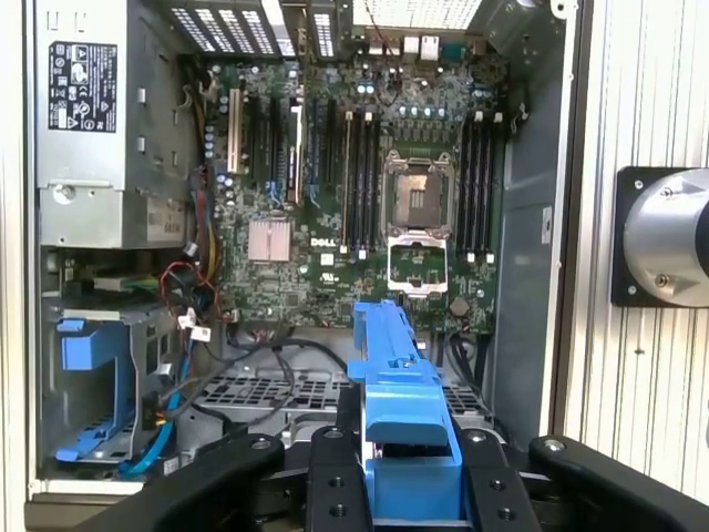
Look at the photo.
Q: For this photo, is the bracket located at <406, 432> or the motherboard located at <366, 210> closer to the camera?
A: bracket
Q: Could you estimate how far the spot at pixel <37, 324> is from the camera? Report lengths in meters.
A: 0.344
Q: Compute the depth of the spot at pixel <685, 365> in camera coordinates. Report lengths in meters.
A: 0.523
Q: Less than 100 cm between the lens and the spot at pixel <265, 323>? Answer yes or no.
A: yes
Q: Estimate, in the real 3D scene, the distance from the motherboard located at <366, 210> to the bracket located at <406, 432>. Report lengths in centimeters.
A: 39.1
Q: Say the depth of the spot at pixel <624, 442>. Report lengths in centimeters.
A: 52.2
